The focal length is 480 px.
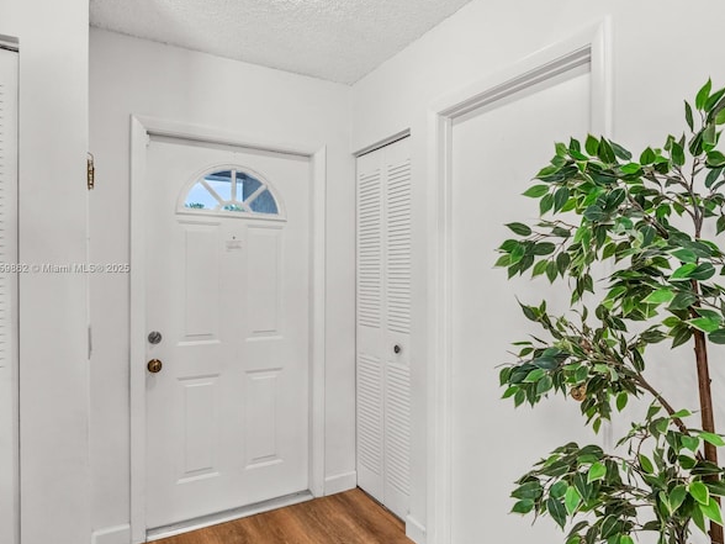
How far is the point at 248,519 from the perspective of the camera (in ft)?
8.11

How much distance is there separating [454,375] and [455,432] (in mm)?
249

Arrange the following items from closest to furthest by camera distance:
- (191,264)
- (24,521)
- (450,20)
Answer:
(24,521)
(450,20)
(191,264)

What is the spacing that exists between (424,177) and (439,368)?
34.4 inches

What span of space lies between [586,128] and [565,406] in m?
0.93

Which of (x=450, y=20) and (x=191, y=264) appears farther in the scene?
(x=191, y=264)

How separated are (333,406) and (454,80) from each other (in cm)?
185

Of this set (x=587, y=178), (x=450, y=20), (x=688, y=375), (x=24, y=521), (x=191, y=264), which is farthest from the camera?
(x=191, y=264)

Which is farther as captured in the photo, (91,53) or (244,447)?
(244,447)

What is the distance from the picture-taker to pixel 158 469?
2.36 meters

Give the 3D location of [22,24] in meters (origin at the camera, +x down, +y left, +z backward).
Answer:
(-0.76, 1.04, -1.47)

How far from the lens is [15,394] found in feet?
4.82

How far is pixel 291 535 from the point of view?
232cm

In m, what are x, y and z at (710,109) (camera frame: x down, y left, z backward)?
(-0.28, -0.60, -0.81)

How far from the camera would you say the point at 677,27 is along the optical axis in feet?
4.15

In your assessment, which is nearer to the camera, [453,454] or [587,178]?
[587,178]

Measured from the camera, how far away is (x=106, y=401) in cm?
220

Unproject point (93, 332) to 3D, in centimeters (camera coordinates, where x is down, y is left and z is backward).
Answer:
(27, 121, -216)

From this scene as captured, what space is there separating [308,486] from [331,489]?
130 mm

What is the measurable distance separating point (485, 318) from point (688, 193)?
3.59ft

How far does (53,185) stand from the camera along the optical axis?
4.95 ft

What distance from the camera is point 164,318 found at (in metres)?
2.37

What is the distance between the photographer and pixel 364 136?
2690 millimetres
